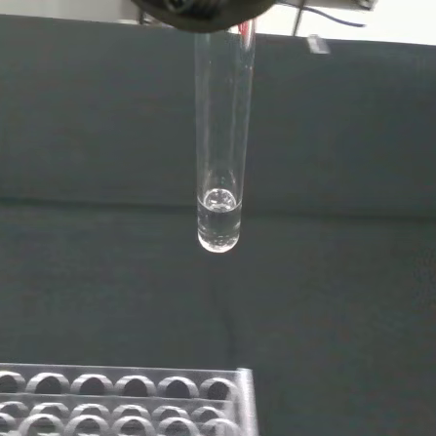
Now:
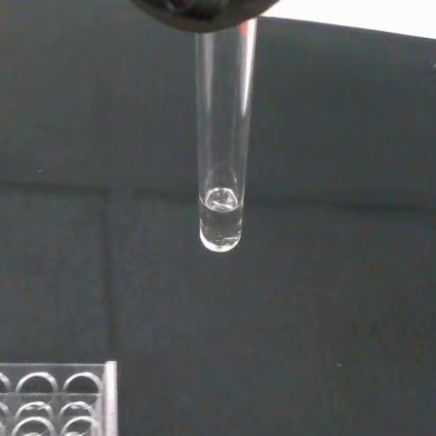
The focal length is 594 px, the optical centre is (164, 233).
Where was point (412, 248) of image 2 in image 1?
out of view
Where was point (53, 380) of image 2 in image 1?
[191, 385]
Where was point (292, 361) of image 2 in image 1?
[413, 374]
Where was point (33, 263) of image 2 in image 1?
[153, 278]
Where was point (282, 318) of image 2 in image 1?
[400, 332]
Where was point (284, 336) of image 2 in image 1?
[403, 349]
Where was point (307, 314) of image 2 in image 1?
[426, 328]
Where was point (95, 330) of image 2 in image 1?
[215, 341]
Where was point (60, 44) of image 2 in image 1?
[162, 72]
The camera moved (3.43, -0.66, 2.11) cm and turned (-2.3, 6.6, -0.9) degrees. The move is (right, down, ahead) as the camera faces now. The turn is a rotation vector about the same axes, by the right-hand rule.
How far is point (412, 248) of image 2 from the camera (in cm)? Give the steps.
In image 1: out of view, so can't triangulate
Depth ~ 54.4 cm
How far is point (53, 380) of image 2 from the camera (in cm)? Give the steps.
In image 1: (191, 385)
Lens distortion: small
Without the rotation = (191, 385) rotated by (2.3, -6.6, 0.9) degrees = (120, 360)
Parallax in x = 120 - 53 = 67 px
Pixels from centre = 120 - 164 = -44 px
Depth = (focal length * move right - pixels from centre * move ahead) / parallax = (594 * 3.43 - (-44) * 2.11) / 67 = (2037.42 - (-92.84)) / 67 = 2130.26 / 67 = 31.8 cm
